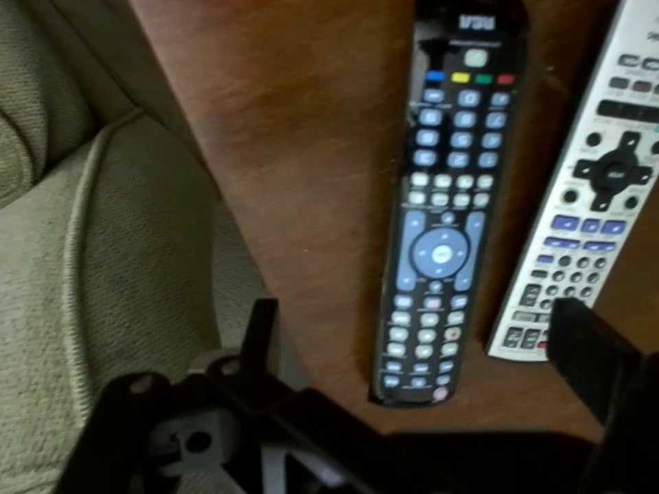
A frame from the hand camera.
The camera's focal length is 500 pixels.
The estimated depth of the table at 312,206 from the camera is 9.8 inches.
How much farther the point at 156,180 is than the silver remote at 597,206 from the camera: 6.4 inches.
The black remote at 447,206 appears at a camera distance of 9.2 inches.
From the table at 312,206 to the black remote at 447,206 it is 2.6 inches.
Weighing the point at 534,348 against the point at 222,121 for camera distance, the nearer is the point at 222,121.
